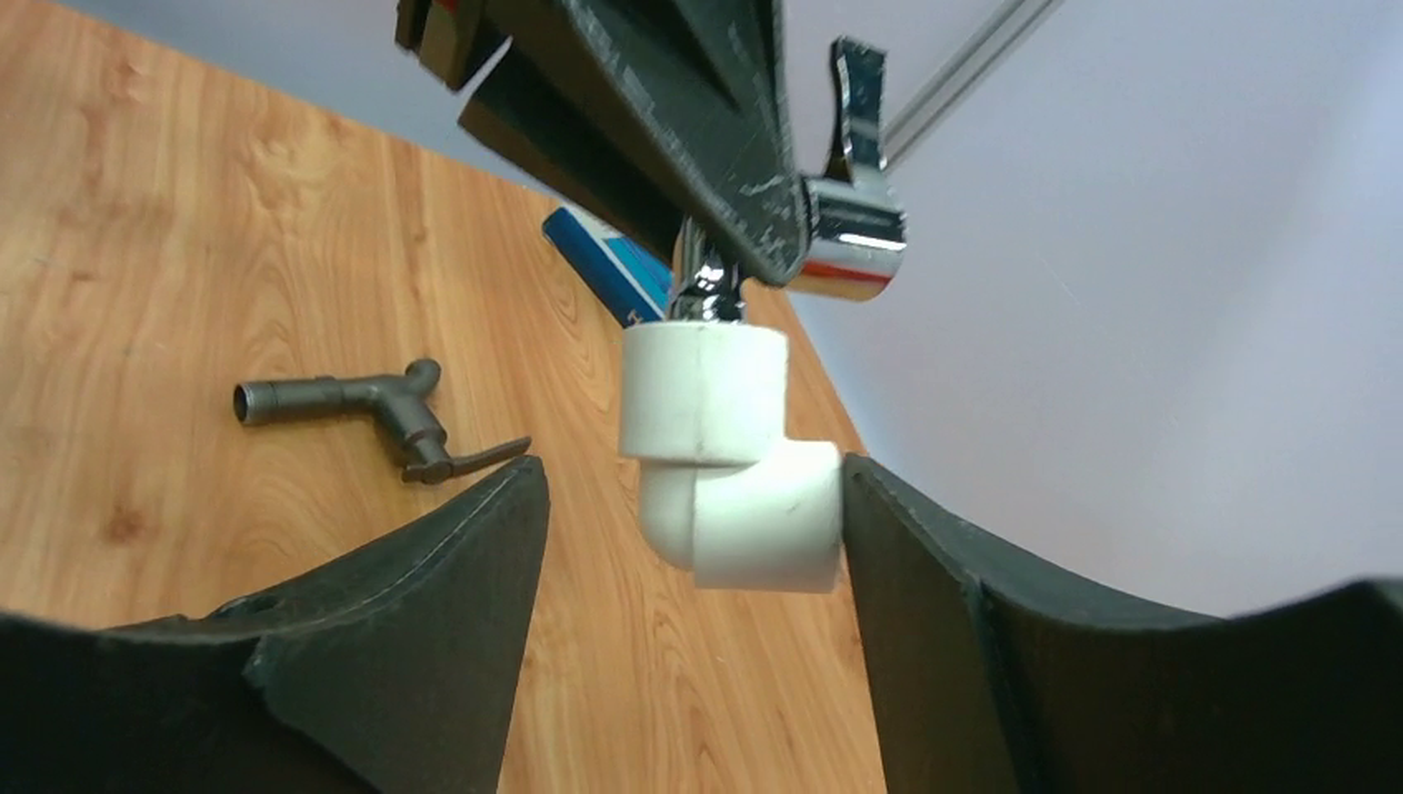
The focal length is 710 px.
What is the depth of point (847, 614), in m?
0.53
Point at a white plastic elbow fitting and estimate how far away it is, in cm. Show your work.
Position in the image: (738, 483)
Edges: (731, 323), (731, 588)
Apparent size = 588 - 323 = 265 px
Actual size ~ 5.4 cm
Depth = focal length * actual size / apparent size = 710 * 5.4 / 265 = 14.5 cm
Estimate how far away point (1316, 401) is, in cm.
49.7
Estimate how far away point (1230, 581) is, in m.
0.51
